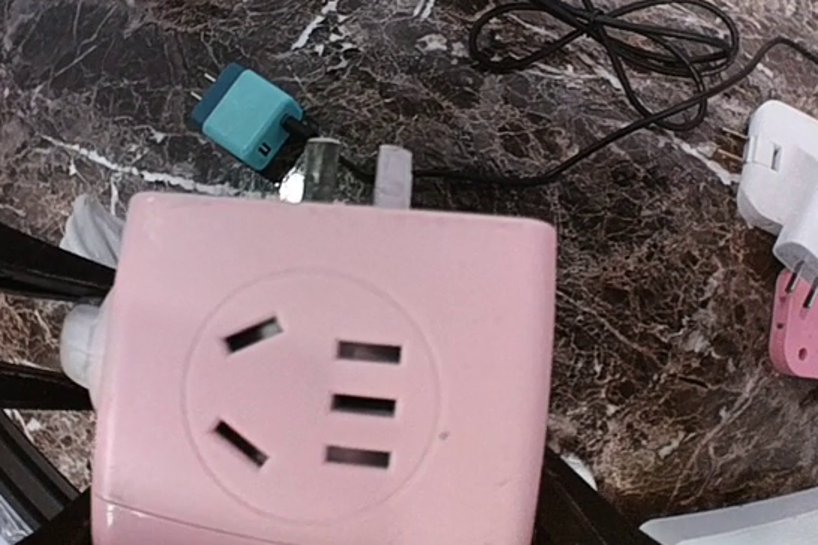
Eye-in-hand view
If air were blown at the teal adapter at x=243, y=110 from the outside inward toward the photo's middle, which way would the teal adapter at x=243, y=110 be pushed, right or left?
Answer:
right
Going from the bottom of the image toward the top, which do you get to later: the teal adapter at x=243, y=110 or the small pink adapter at x=319, y=391?
Answer:
the teal adapter
